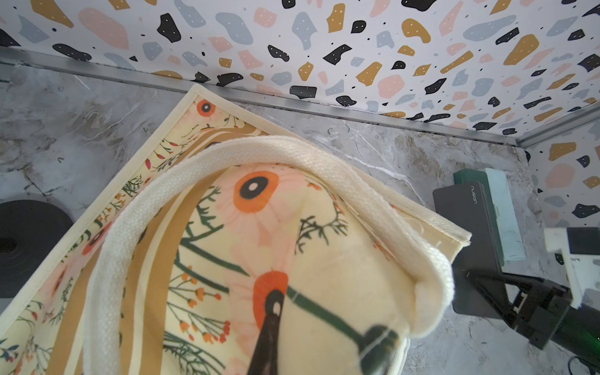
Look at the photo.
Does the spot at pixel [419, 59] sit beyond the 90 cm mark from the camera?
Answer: No.
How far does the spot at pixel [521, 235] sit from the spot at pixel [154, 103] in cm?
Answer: Approx. 83.1 cm.
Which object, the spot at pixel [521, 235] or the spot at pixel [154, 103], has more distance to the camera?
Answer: The spot at pixel [521, 235].
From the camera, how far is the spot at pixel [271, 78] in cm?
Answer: Approx. 43.4 cm.
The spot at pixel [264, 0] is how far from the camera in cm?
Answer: Approx. 31.2 cm.
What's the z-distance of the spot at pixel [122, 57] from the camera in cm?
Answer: Approx. 36.8 cm.
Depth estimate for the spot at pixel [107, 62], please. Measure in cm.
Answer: Approx. 37.3 cm.
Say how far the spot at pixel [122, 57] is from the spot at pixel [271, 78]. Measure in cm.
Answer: Approx. 24.8 cm.
